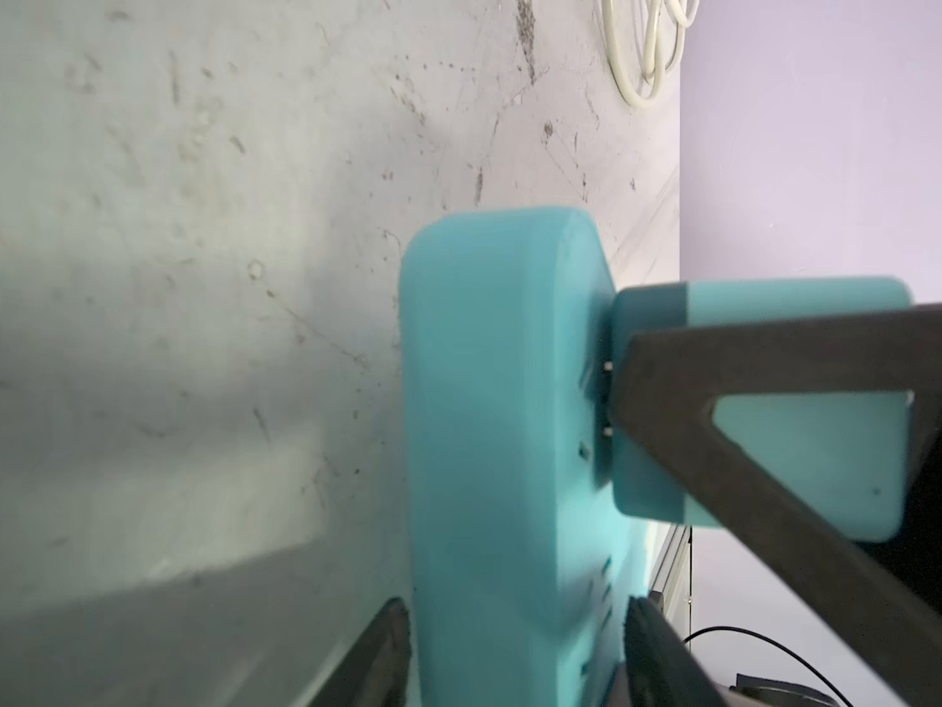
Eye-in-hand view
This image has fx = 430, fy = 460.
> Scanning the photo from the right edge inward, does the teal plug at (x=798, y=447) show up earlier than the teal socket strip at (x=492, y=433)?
yes
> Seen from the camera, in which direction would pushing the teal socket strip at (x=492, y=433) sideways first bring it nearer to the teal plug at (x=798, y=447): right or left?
right
